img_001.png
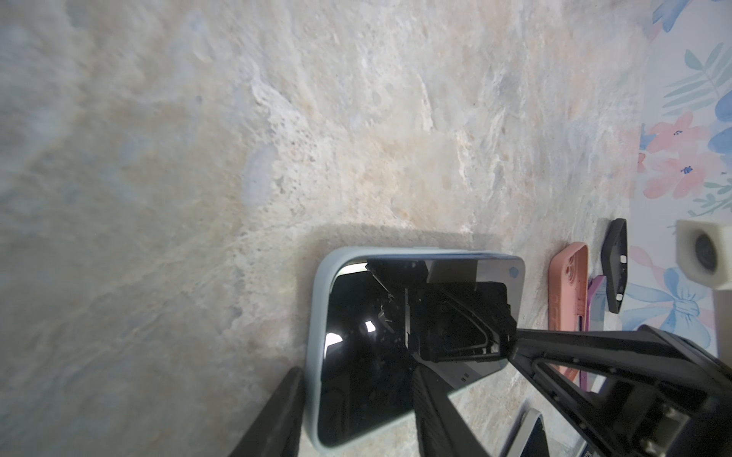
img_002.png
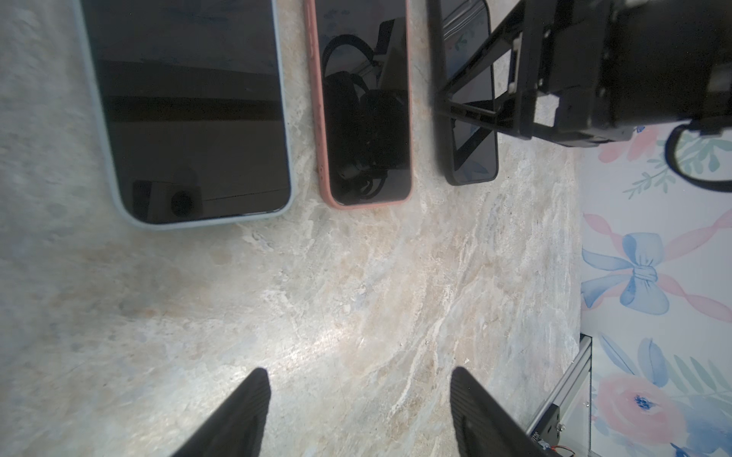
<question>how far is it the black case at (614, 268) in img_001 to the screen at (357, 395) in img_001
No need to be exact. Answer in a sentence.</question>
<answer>The distance from the black case at (614, 268) in img_001 to the screen at (357, 395) in img_001 is 47 cm.</answer>
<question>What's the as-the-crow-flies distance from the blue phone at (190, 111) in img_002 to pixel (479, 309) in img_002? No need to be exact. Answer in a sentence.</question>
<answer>The segment joining the blue phone at (190, 111) in img_002 and pixel (479, 309) in img_002 has a length of 29 cm.</answer>
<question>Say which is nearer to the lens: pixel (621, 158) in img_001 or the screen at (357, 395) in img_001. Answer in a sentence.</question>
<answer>Measured from the camera, the closer of pixel (621, 158) in img_001 and the screen at (357, 395) in img_001 is the screen at (357, 395) in img_001.</answer>
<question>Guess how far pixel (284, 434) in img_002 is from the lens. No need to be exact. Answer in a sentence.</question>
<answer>By my estimate, pixel (284, 434) in img_002 is 16 cm from the camera.</answer>
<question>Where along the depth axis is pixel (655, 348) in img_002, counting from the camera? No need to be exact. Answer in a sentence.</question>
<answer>From the lens, pixel (655, 348) in img_002 is about 47 cm away.</answer>
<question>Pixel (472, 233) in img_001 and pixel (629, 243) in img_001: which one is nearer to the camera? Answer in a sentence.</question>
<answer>Of pixel (472, 233) in img_001 and pixel (629, 243) in img_001, the shallower in depth is pixel (472, 233) in img_001.</answer>
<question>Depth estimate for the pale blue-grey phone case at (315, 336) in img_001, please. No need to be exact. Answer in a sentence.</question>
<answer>The estimated depth of the pale blue-grey phone case at (315, 336) in img_001 from the camera is 9 cm.</answer>
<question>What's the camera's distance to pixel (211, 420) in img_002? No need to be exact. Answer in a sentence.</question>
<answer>From the lens, pixel (211, 420) in img_002 is about 7 cm away.</answer>
